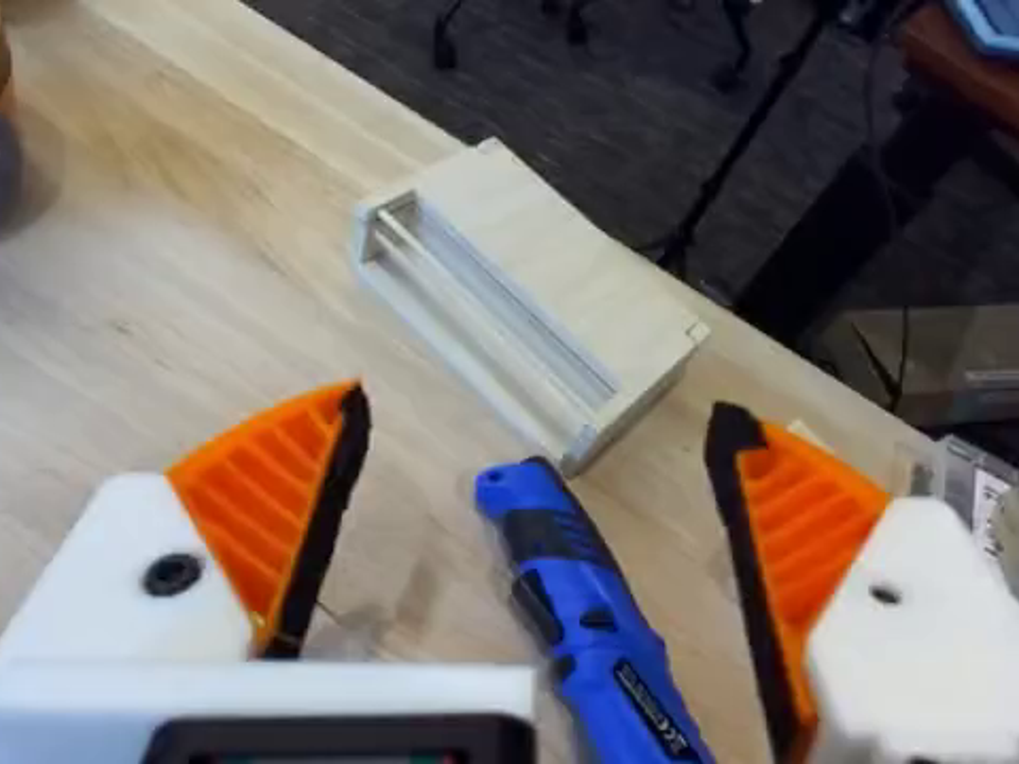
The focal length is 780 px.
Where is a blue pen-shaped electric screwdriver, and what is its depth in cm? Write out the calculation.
Location: (580, 612)
Endpoints: (540, 643), (633, 601)
Size in pixels = sqrt((633 - 540)**2 + (643 - 601)**2) = 102 px
Physical size ~ 4.7 cm
Depth = focal length * physical size / size in pixels = 780 * 4.7 / 102 = 35.9 cm
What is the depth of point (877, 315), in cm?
177.2
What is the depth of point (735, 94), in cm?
233.3
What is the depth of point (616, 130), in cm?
206.3
